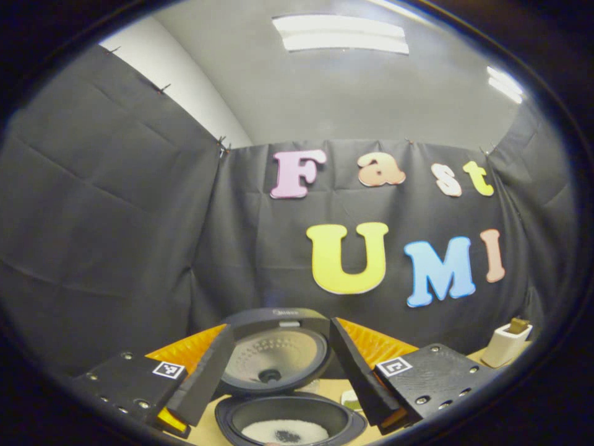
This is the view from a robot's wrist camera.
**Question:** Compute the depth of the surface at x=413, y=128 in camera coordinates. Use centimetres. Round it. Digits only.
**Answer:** 210

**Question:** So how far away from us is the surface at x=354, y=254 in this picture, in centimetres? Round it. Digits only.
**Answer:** 83

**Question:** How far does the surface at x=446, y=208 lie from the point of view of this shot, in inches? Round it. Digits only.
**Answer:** 31

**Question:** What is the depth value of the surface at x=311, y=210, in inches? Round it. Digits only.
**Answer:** 38

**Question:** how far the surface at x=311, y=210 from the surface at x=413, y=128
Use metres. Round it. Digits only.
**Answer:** 2.41

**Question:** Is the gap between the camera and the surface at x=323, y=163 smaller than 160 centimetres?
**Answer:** yes

